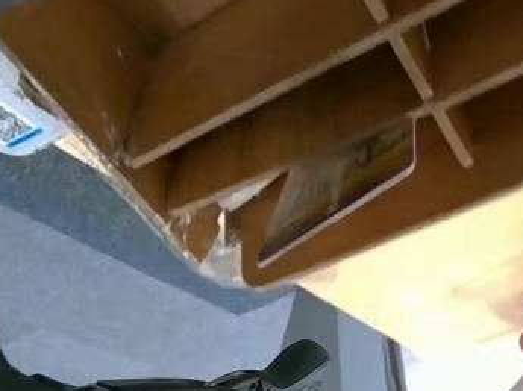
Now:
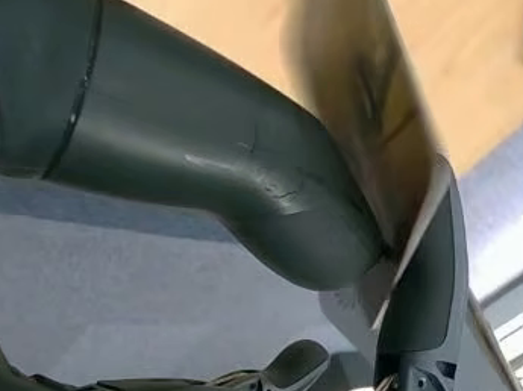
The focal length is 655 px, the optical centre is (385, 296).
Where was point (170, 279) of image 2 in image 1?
[135, 312]
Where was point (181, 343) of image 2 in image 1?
[120, 372]
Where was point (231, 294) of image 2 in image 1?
[186, 344]
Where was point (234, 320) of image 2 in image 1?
[179, 368]
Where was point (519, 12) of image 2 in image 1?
out of view
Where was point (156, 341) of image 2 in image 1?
[97, 363]
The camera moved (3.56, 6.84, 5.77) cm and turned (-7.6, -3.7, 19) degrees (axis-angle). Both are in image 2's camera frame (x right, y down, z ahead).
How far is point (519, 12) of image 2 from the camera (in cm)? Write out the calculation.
Same point in image 1: out of view, so can't triangulate
Depth by eye ≈ 47.9 cm
